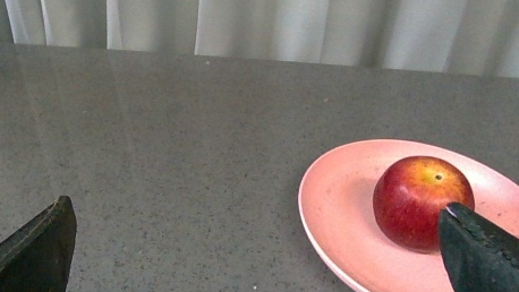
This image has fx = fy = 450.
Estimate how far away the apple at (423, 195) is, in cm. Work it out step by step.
Actual size ≈ 8.1 cm
Opposite edges: (388, 237), (450, 164)
Size in the image = √((450 − 388)² + (237 − 164)²) = 96 px
Depth = focal length × actual size / size in the image = 450 × 8.1 / 96 = 38.0 cm
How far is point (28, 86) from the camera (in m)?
0.674
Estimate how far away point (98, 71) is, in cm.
71.6
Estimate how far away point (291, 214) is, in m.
0.439
